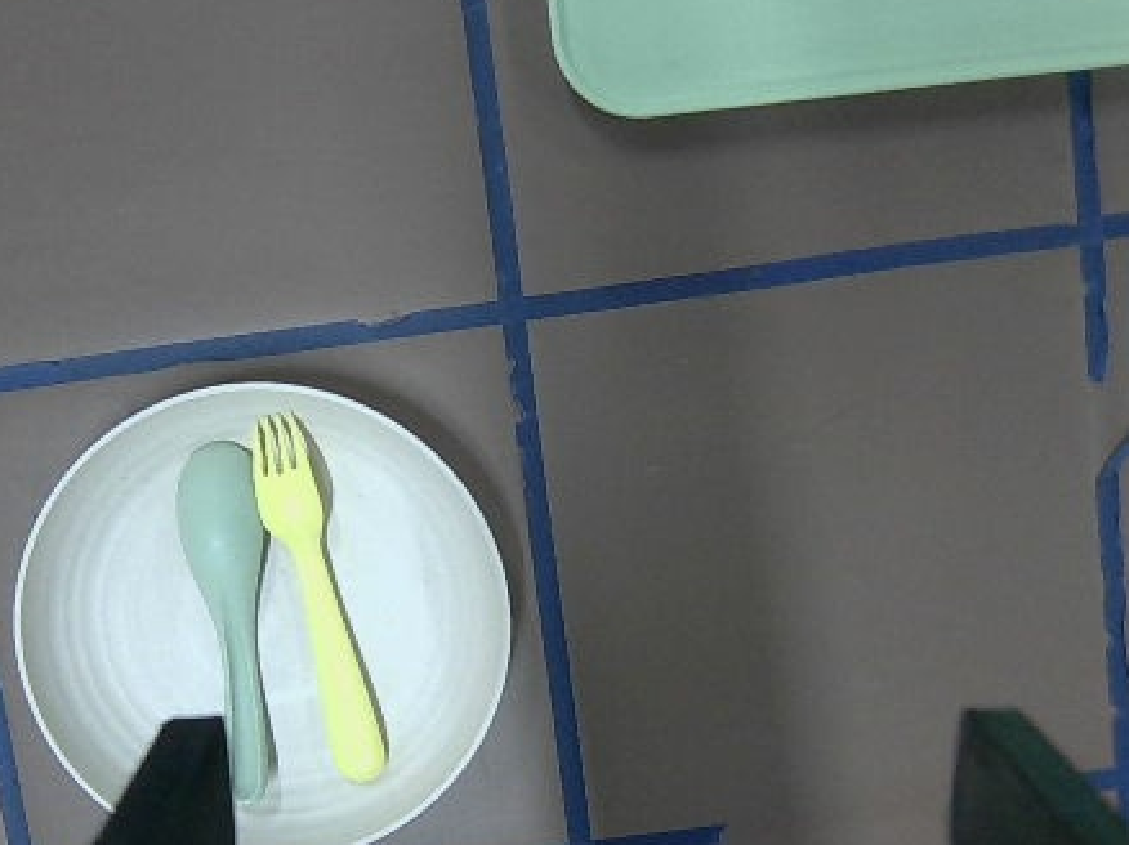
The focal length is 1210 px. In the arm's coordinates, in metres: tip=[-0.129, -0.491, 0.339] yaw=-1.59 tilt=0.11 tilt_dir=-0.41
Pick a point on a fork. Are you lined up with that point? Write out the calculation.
Fork: pixel (284, 480)
Spot straight below the gripper: (517, 458)
Gap right in the image ≈ -0.093 m
Gap up in the image ≈ -0.006 m
Image right, in the arm's axes = (cos(yaw), sin(yaw)) = (cos(-1.59), sin(-1.59)) = (-0.019, -1.000)
Image up, in the arm's axes = (-sin(yaw), cos(yaw)) = (1.000, -0.019)
Move = gap right × image right + gap up × image up = -0.093 × (-0.019, -1.000) + (-0.006) × (1.000, -0.019) = (-0.004, 0.093) m
Goal = tip + move = (-0.129, -0.491) + (-0.004, 0.093) = (-0.133, -0.398) m
Distance to move = √((-0.004)² + 0.093²) = 0.093 m
Lined up (within 0.02 m)? 0.093 ≥ 0.02, so no
